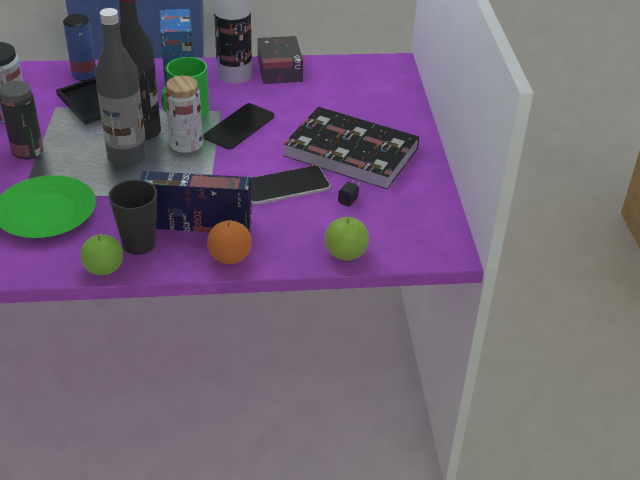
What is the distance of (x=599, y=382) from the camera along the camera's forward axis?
2226 mm

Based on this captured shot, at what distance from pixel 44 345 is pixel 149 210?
33.73 inches

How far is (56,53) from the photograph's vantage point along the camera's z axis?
10.831ft

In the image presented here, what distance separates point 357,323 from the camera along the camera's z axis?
7.712 feet

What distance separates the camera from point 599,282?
8.164 ft

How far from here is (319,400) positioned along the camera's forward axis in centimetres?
216.2

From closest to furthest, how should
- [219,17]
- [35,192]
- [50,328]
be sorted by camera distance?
[35,192], [219,17], [50,328]

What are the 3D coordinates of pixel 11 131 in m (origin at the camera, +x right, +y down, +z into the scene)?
(-0.573, -0.202, 1.767)

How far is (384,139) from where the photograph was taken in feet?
6.060

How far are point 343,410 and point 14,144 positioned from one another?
0.915m

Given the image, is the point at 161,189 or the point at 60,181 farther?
the point at 60,181

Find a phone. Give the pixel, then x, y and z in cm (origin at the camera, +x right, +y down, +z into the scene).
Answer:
(288, 185), at (-5.8, -10.1, 176.2)

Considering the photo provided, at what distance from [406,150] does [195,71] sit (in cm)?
46.8

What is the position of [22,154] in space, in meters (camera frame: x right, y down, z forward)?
(-0.562, -0.162, 1.798)

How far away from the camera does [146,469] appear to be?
200.8 cm

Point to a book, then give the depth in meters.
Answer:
(351, 147), 1.824 meters

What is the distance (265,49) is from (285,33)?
1.443 m

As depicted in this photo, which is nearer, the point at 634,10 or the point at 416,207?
the point at 416,207

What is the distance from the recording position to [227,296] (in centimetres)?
241.0
